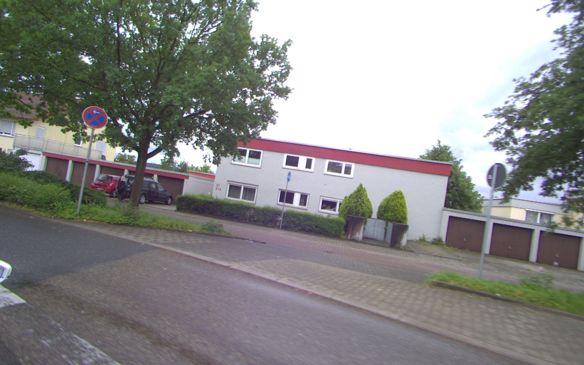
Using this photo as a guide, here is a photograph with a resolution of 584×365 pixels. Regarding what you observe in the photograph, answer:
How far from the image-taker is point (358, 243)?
16.2 meters

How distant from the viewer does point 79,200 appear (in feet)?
34.6

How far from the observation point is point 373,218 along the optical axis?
2117cm

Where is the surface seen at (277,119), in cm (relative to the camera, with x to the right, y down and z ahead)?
(-63, -272, 1196)

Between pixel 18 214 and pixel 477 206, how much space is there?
31784mm

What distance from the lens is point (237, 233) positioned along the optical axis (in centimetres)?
1341

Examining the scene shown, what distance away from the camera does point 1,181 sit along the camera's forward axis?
8.40 meters

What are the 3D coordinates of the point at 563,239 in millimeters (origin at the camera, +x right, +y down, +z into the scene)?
(17148, 3008, 19049)

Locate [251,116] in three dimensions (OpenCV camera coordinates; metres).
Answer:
(-1.34, -2.28, 9.62)

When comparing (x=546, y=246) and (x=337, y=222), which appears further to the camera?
(x=546, y=246)

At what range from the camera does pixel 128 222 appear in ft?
29.3

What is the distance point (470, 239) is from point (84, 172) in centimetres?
3048

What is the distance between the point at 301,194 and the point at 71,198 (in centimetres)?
1461

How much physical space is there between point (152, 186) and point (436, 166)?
19425 mm

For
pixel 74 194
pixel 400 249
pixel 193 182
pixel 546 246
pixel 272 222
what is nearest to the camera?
pixel 74 194

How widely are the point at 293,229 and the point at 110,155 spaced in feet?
101

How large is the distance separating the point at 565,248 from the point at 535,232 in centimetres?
196

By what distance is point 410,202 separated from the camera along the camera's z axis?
20.8 m

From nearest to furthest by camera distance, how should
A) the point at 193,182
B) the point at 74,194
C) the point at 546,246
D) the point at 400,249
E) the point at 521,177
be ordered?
the point at 521,177
the point at 74,194
the point at 400,249
the point at 546,246
the point at 193,182

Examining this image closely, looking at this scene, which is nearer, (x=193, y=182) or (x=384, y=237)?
(x=384, y=237)

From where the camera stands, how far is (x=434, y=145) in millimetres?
29704

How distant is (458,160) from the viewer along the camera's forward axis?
96.1 feet

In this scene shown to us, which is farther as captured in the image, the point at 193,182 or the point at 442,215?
the point at 193,182
